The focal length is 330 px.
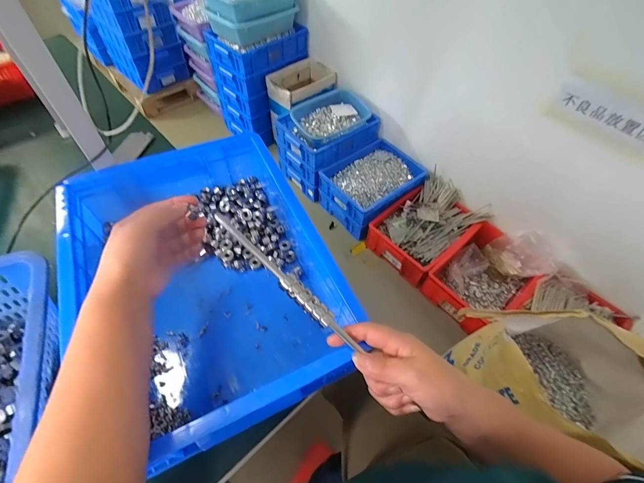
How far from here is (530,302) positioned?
1.168 m

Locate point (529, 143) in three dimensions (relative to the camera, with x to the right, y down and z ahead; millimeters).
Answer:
(747, -353, 1175)

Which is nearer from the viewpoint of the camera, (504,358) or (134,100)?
(504,358)

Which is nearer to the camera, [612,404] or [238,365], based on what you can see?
[238,365]

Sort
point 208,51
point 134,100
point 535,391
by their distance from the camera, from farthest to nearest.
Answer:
point 134,100, point 208,51, point 535,391

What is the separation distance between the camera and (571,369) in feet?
2.894

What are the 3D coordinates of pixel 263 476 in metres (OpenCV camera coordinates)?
(-0.191, 0.767, 1.067)

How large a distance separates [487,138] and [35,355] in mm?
1440

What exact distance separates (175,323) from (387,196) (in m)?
1.172

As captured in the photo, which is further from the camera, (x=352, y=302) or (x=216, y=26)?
(x=216, y=26)

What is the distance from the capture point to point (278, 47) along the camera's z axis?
5.210ft

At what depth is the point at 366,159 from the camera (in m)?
1.623

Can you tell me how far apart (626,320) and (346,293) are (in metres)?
1.310

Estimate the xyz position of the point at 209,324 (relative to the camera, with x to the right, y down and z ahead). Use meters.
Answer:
(-0.160, 0.118, 0.462)

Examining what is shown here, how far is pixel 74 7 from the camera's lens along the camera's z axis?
6.367 feet

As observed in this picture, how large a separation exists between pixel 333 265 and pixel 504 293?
48.89 inches

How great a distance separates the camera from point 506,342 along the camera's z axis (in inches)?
26.64

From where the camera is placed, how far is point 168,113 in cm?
210.4

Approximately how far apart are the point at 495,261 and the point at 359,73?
111.0cm

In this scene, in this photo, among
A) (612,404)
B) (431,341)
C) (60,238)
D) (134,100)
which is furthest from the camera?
(134,100)

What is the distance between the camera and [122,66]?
1931mm

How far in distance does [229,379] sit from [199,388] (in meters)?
0.037

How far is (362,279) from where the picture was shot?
1467mm
